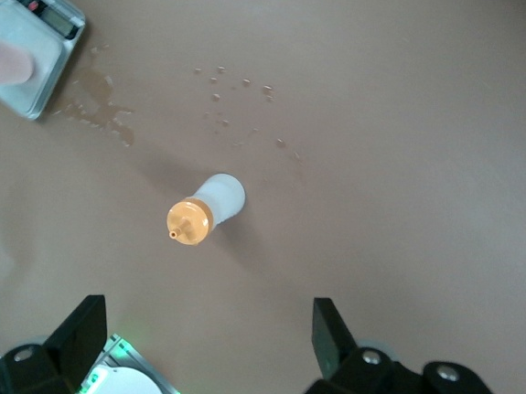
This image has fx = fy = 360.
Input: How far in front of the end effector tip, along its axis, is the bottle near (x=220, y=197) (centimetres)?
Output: 31.4 centimeters
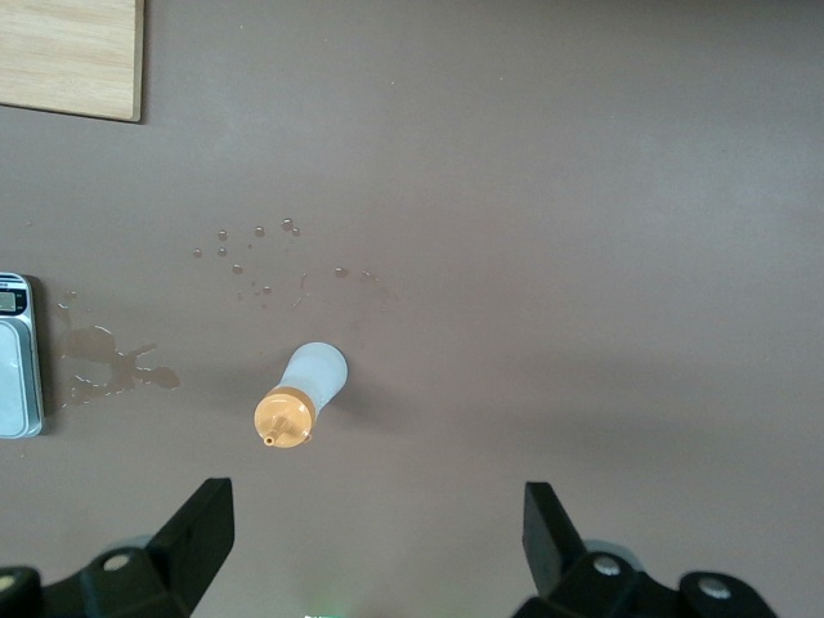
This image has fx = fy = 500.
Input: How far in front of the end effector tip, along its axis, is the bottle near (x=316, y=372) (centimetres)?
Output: 35.5 centimeters
